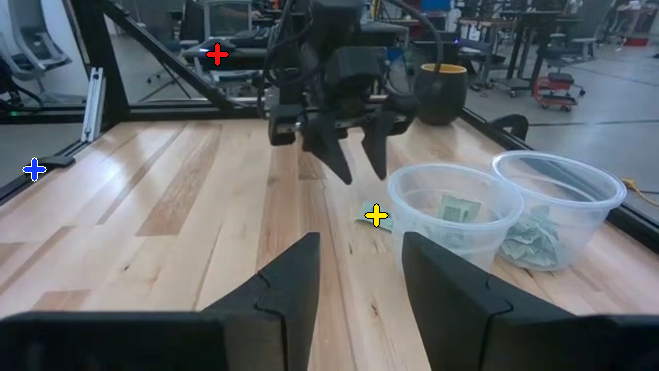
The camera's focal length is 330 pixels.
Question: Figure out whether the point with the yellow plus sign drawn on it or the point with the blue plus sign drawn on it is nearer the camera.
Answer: the point with the yellow plus sign drawn on it

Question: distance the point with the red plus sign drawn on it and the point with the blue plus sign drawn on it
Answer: around 79.3 centimetres

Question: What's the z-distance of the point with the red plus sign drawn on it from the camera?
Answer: around 114.9 centimetres

